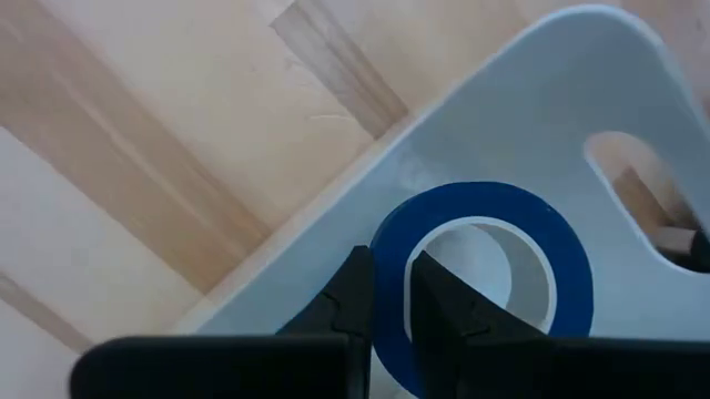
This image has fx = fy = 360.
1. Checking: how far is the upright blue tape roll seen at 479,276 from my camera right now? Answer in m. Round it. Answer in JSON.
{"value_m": 0.14}
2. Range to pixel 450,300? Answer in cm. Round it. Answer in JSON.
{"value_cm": 7}
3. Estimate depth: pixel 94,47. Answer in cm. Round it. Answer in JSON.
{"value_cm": 12}
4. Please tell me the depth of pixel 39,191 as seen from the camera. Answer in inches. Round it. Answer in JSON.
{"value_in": 5}
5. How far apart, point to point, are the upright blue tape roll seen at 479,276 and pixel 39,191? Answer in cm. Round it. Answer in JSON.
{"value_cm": 16}
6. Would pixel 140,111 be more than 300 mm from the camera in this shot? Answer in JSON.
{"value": false}
